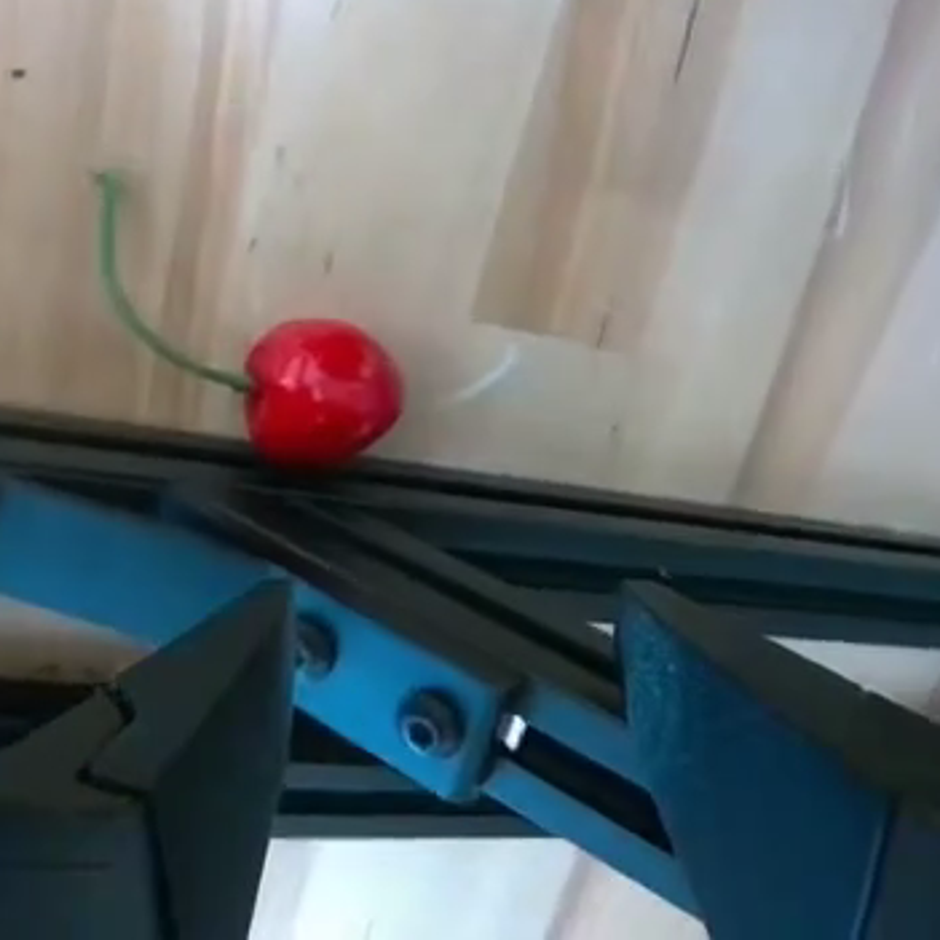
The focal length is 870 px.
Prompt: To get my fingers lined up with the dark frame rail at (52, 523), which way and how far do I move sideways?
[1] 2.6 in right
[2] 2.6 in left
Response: 2

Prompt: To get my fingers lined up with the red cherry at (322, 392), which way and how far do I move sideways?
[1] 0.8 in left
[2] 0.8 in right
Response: 1

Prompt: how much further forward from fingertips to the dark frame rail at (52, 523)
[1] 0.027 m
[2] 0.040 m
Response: 2

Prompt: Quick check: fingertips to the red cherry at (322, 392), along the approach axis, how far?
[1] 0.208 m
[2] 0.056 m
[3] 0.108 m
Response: 2

